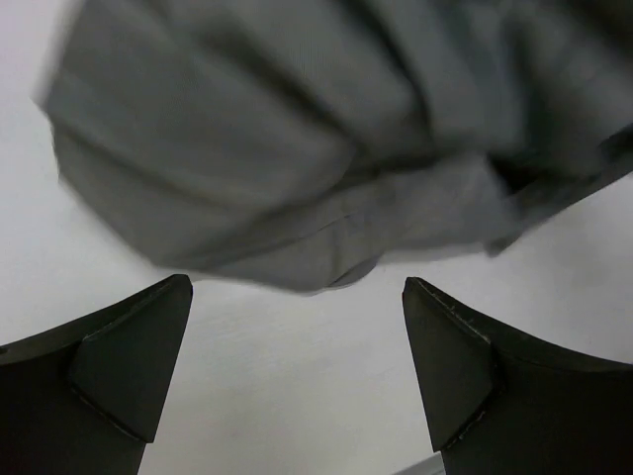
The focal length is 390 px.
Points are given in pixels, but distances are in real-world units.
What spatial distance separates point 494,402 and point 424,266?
31.9 centimetres

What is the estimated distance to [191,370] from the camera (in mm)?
320

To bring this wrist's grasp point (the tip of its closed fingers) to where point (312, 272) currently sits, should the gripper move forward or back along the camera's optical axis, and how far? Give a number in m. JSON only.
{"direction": "forward", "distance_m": 0.188}

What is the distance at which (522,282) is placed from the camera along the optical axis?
411 millimetres

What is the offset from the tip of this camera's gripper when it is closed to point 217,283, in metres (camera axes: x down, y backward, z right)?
(0.020, -0.183, -0.073)

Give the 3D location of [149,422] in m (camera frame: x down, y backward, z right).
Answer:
(0.053, -0.113, -0.047)

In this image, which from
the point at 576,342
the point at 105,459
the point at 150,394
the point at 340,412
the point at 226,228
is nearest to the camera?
the point at 105,459

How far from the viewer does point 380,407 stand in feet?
1.179

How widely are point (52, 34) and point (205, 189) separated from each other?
206 mm

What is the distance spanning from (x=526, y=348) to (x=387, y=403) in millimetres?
315

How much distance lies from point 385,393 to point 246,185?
235 mm

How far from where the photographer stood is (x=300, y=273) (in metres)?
0.338

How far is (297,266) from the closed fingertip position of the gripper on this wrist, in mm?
184

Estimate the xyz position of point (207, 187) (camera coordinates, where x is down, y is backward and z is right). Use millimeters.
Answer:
(-36, -265, -69)

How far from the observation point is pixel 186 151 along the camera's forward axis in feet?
0.837

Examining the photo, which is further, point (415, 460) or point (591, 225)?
point (591, 225)

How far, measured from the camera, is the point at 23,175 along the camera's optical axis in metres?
0.304

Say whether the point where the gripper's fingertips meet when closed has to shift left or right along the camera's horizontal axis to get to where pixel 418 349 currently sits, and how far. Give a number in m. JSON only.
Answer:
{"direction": "right", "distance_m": 0.042}

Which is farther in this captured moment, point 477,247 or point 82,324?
point 477,247

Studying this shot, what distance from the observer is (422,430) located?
36.8 cm

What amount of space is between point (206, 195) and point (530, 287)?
351mm

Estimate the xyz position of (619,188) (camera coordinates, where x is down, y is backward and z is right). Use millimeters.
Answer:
(-63, -459, 373)

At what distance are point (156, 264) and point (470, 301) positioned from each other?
0.302m

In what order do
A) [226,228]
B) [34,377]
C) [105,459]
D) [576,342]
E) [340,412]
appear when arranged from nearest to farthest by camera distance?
[34,377] → [105,459] → [226,228] → [340,412] → [576,342]

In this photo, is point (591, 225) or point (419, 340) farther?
point (591, 225)

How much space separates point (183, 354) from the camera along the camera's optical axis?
320 mm

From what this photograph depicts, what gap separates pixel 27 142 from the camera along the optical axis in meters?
0.307
